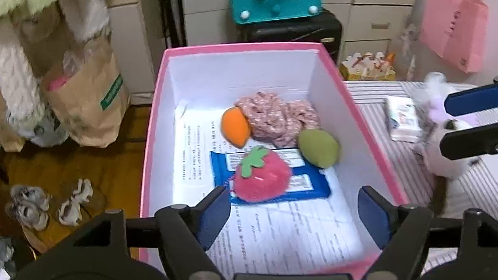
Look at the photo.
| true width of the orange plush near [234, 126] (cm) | 3.7 |
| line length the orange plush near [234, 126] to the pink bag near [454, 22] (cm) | 98.7 |
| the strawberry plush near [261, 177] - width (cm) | 5.8 |
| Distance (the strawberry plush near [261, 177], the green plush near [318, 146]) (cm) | 8.6 |
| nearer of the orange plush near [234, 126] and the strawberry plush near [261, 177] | strawberry plush |
